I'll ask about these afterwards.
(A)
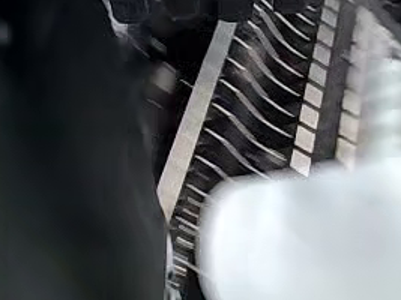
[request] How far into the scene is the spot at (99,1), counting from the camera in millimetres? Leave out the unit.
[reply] 60
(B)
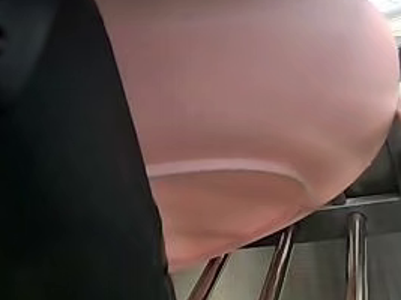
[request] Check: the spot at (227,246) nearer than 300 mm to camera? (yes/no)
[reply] Yes.
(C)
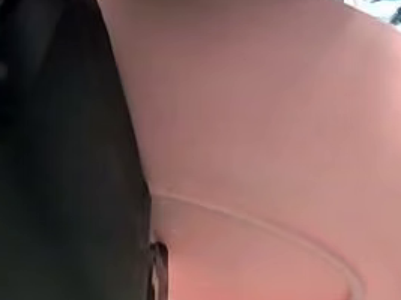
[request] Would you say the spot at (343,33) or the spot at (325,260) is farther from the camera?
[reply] spot at (325,260)
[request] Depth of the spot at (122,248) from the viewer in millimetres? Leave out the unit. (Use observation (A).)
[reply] 65
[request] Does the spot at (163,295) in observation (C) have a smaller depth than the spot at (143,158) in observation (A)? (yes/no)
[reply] No.
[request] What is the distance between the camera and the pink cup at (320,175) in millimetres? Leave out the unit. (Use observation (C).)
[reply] 90
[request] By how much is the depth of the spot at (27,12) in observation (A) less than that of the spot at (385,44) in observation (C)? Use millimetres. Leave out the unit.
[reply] 36
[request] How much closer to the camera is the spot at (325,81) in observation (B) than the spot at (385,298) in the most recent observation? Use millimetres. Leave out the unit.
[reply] 35
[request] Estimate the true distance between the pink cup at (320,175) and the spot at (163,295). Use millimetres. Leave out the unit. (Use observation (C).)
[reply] 45
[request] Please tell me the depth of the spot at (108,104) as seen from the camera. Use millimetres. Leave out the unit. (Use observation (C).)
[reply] 71
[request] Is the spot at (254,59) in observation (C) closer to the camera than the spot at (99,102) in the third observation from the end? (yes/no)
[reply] No.
